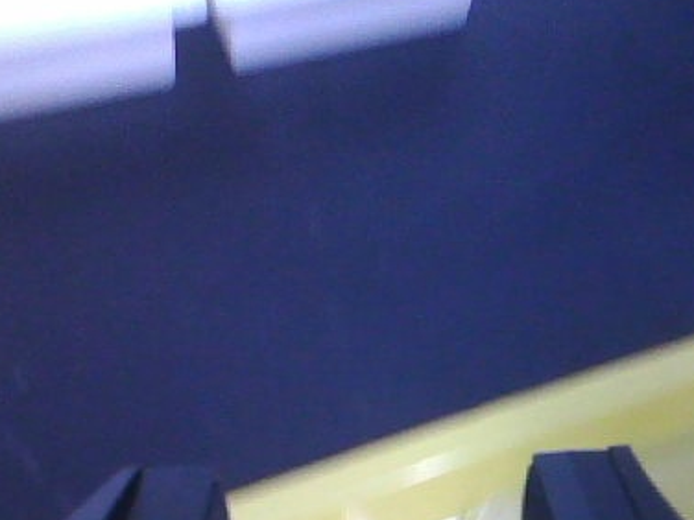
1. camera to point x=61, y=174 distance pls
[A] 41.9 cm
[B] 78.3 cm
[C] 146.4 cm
A
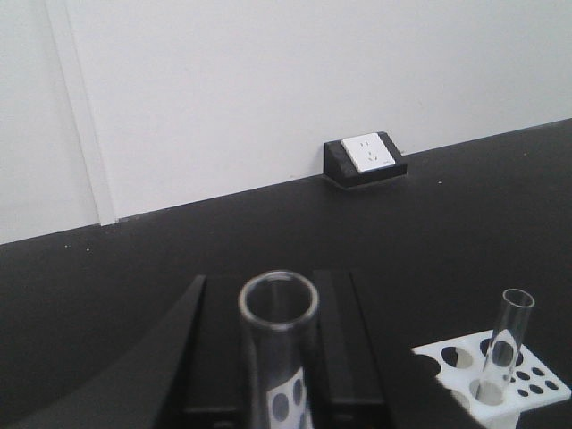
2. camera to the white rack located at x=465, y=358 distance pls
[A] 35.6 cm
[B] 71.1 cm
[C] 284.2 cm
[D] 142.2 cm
A
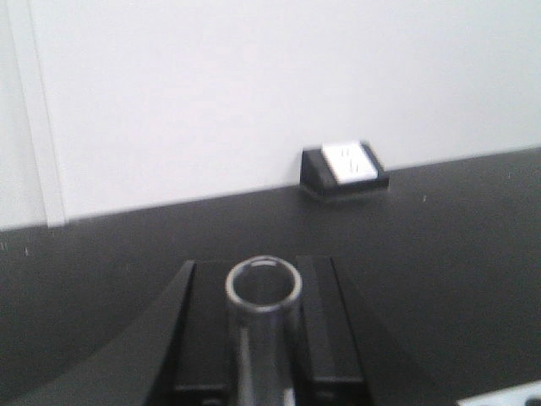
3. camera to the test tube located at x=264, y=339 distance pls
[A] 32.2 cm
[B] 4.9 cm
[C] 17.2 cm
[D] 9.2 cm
D
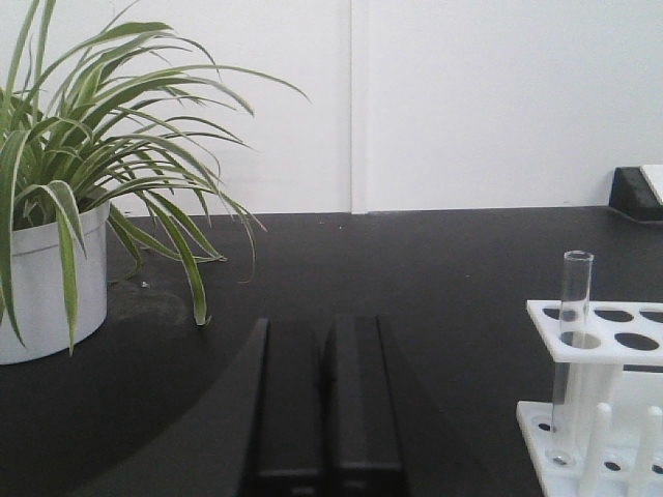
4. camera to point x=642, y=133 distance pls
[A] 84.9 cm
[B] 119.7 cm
A
